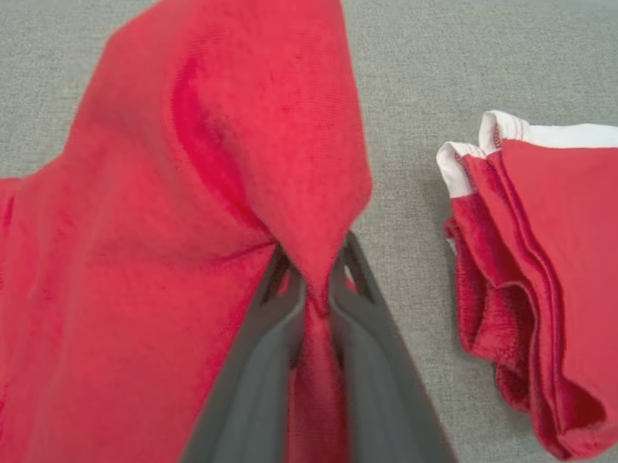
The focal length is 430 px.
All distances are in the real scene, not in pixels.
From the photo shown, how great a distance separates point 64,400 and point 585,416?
19.0 cm

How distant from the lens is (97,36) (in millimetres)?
270

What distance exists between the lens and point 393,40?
297 millimetres

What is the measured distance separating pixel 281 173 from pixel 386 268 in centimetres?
15.7

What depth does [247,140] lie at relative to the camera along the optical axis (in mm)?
89

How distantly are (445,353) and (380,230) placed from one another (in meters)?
0.072

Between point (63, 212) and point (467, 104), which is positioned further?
point (467, 104)

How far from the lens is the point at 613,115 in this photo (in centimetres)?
29.2

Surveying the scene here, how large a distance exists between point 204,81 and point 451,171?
153 millimetres

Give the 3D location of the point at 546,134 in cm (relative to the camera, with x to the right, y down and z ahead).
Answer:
(12.8, -5.2, 23.0)

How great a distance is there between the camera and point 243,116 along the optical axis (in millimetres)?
89

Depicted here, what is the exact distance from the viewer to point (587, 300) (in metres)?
0.177

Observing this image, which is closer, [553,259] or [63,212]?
[63,212]

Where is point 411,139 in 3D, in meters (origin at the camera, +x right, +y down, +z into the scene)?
(0.064, -0.057, 0.265)

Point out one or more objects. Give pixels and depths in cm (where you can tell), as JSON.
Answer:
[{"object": "red garment", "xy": [136, 284], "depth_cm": 11.6}, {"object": "white band", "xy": [597, 137]}]

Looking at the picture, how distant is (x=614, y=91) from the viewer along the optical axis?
0.301 meters

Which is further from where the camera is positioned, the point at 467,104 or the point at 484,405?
the point at 467,104

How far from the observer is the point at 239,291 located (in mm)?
107
